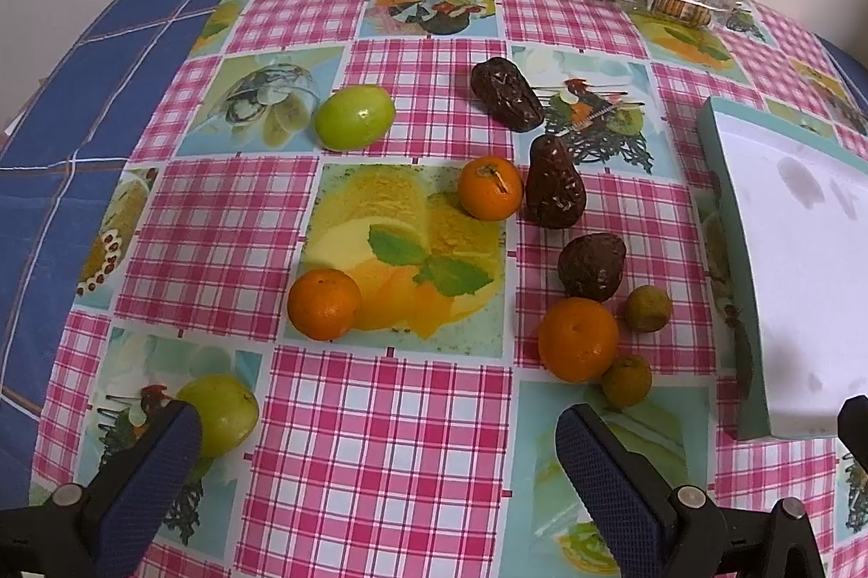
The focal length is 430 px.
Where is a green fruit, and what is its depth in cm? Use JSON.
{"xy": [354, 117], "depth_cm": 23.4}
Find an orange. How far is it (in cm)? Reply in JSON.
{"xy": [578, 334], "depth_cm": 16.8}
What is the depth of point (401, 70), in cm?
28.7
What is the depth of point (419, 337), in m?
0.208
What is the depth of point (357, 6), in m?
0.323
